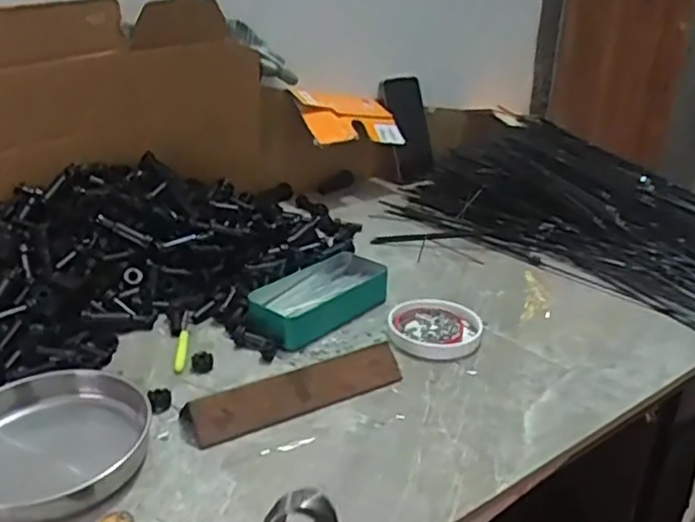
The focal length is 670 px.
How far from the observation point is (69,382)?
53.0 cm

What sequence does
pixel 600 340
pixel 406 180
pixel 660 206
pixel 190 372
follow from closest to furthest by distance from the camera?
1. pixel 190 372
2. pixel 600 340
3. pixel 660 206
4. pixel 406 180

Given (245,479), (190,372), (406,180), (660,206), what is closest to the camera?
(245,479)

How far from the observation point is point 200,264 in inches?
28.62

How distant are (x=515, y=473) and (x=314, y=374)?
0.578 feet

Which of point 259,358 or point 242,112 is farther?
point 242,112

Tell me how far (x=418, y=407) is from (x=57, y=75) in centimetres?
58.8

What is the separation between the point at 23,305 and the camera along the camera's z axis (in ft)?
2.11

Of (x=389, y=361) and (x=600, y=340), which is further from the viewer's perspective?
(x=600, y=340)

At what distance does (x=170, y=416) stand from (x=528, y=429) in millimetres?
289

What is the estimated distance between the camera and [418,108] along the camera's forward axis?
1.12 m

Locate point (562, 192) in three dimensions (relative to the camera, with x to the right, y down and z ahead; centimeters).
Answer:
(30.6, -9.7, 95.3)

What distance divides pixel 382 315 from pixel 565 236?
31.9cm

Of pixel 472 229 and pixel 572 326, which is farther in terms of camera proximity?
pixel 472 229

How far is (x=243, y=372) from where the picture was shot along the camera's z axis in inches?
23.71

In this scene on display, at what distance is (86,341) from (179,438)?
0.17m

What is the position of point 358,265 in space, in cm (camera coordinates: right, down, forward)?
(1.2, 0.5, 75.6)

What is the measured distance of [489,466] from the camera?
496 mm

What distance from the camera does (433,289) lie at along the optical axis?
2.544ft

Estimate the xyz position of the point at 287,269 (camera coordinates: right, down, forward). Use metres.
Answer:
(-0.070, 0.009, 0.782)

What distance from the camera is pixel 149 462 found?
48.7 cm

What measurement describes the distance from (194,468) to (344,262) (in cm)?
33.1

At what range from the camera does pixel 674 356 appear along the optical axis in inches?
25.80
